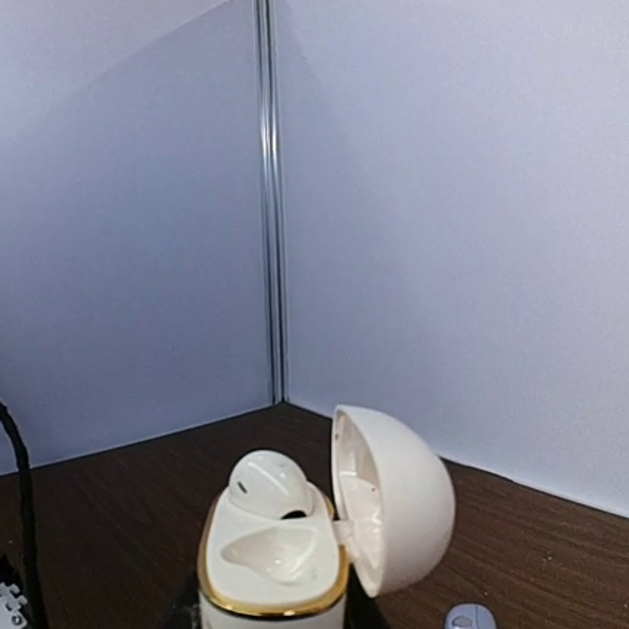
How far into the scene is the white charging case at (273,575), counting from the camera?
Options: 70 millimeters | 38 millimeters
70 millimeters
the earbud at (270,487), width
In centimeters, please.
1.5 centimeters.
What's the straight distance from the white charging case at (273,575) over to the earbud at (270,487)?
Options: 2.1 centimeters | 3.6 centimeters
2.1 centimeters
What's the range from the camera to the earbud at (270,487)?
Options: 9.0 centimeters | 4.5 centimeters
9.0 centimeters
